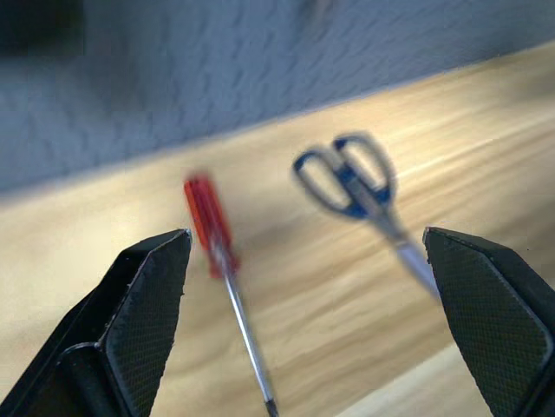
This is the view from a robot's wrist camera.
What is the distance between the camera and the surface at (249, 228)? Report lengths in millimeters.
260 mm or so.
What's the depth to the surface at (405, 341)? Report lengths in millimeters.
It's roughly 230 mm from the lens.
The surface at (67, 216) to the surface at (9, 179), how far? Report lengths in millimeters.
Roughly 56 mm in a straight line.
